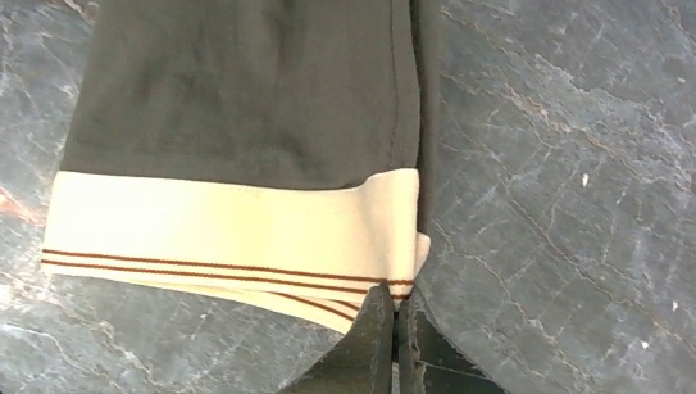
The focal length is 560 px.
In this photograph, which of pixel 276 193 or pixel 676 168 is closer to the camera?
pixel 276 193

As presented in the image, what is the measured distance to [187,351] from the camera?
0.21 m

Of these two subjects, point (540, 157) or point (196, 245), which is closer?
point (196, 245)

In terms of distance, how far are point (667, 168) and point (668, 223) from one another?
2.6 cm

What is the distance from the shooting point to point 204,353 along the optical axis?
0.692 ft

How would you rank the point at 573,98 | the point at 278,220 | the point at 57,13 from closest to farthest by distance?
the point at 278,220 < the point at 57,13 < the point at 573,98

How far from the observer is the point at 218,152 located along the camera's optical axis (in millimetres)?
214

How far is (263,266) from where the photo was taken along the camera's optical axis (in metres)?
0.20

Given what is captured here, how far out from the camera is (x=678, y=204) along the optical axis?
0.25 m

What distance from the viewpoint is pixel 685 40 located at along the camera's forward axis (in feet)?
0.86

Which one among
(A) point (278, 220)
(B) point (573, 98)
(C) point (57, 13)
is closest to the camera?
(A) point (278, 220)

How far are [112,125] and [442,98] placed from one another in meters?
0.13

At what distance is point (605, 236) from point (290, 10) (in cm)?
16.6

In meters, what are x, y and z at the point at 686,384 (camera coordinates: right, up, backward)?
(0.156, -0.086, -0.235)

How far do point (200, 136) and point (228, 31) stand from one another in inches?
1.67

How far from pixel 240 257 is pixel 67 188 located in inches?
2.66

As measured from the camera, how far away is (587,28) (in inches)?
10.01

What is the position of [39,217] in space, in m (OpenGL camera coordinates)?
(-0.111, -0.008, -0.211)

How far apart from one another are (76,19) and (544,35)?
19.3 centimetres

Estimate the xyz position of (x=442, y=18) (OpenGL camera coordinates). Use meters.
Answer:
(0.042, 0.078, -0.244)

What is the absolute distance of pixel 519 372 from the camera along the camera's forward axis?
0.23 m

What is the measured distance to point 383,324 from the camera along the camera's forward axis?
111 millimetres

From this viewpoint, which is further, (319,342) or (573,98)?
(573,98)
